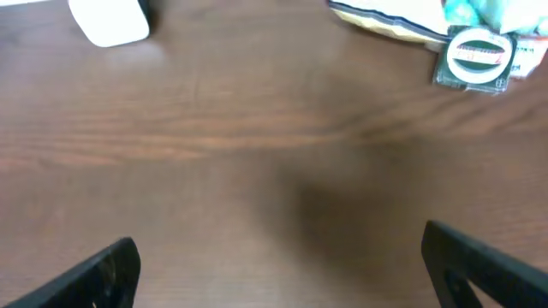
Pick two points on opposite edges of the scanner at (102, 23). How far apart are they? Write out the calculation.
Physical size ~ 9.5 cm
Edges: (77, 23), (149, 23)
Size in the image = 149 - 77 = 72 px
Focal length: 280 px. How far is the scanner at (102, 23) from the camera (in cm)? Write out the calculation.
Distance = focal length * physical size / size in the image = 280 * 9.5 / 72 = 36.9 cm
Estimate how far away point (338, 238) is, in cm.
23.9
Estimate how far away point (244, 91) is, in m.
0.332
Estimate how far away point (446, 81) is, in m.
0.283
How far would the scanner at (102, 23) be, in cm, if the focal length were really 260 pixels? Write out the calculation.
Distance = focal length * physical size / size in the image = 260 * 9.5 / 72 = 34.3 cm
